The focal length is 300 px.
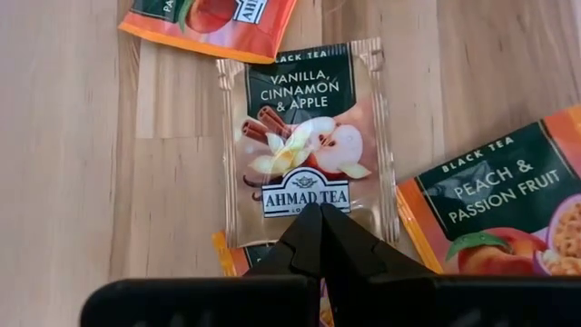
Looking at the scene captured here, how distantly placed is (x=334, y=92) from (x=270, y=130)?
0.96 inches

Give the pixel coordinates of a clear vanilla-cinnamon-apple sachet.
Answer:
(309,136)

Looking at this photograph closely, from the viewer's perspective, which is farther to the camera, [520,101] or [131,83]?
[131,83]

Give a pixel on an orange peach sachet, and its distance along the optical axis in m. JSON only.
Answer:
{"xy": [508, 209], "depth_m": 0.083}

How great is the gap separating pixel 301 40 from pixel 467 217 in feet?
0.25

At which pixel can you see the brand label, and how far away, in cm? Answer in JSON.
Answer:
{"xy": [304, 196], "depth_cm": 9.6}

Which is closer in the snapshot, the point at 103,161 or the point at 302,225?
the point at 302,225

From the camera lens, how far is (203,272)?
0.338 ft

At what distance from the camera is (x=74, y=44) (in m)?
0.12

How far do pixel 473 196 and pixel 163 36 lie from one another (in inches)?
4.65

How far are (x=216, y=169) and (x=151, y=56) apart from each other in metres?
0.05

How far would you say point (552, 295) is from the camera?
0.115ft

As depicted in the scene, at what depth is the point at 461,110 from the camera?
0.09m

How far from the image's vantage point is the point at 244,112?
3.96 inches

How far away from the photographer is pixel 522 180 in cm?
8.3

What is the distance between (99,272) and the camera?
113mm

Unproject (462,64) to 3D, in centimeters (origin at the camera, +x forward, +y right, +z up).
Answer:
(9.0, 5.2, 3.1)

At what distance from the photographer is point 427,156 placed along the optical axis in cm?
9.1

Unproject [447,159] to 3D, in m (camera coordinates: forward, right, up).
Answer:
(0.090, 0.046, 0.001)
